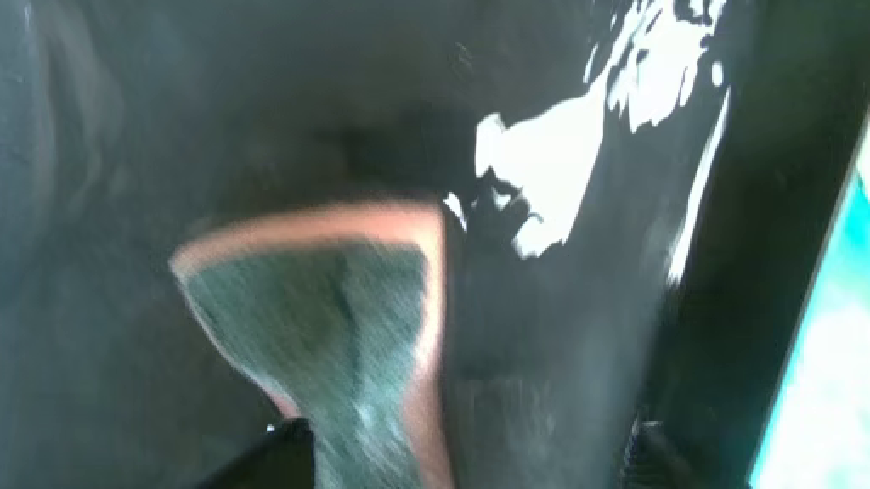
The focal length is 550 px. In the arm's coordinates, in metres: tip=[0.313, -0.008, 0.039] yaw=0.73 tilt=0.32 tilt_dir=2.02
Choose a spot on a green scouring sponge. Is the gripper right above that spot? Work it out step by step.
Green scouring sponge: at (338, 320)
Spot straight below the gripper: (456, 360)
Offset right in the image ≈ -0.026 m
Offset up in the image ≈ 0.018 m
Image right, in the arm's axes = (cos(yaw), sin(yaw)) = (cos(0.73), sin(0.73)) = (0.745, 0.667)
Image up, in the arm's axes = (-sin(yaw), cos(yaw)) = (-0.667, 0.745)
Move = offset right × image right + offset up × image up = -0.026 × (0.745, 0.667) + 0.018 × (-0.667, 0.745) = (-0.031, -0.004) m
Target = tip + move = (0.313, -0.008) + (-0.031, -0.004) = (0.282, -0.012) m
Distance to move = √((-0.031)² + (-0.004)²) = 0.031 m
Lined up (within 0.02 m)? 0.031 ≥ 0.02, so no
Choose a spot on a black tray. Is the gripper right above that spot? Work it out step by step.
Black tray: at (101, 116)
Spot straight below the gripper: (456, 360)
Offset right in the image ≈ -0.080 m
Offset up in the image ≈ 0.059 m
Image right, in the arm's axes = (cos(yaw), sin(yaw)) = (cos(0.73), sin(0.73)) = (0.745, 0.667)
Image up, in the arm's axes = (-sin(yaw), cos(yaw)) = (-0.667, 0.745)
Move = offset right × image right + offset up × image up = -0.080 × (0.745, 0.667) + 0.059 × (-0.667, 0.745) = (-0.099, -0.009) m
Target = tip + move = (0.313, -0.008) + (-0.099, -0.009) = (0.214, -0.017) m
Distance to move = √((-0.099)² + (-0.009)²) = 0.099 m
Lined up (within 0.02 m)? 0.099 ≥ 0.02, so no
